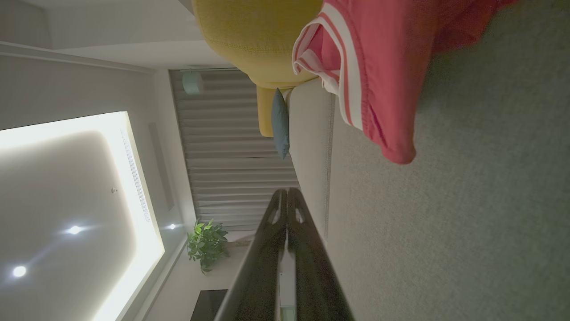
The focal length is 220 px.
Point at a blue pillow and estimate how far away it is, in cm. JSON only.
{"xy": [279, 115], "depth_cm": 174.9}
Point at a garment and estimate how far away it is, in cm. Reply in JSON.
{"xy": [368, 43], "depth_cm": 12.8}
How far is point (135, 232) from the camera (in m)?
3.184
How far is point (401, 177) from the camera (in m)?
0.189
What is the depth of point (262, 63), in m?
0.555
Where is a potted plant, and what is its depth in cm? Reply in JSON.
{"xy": [206, 244], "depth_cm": 351.4}
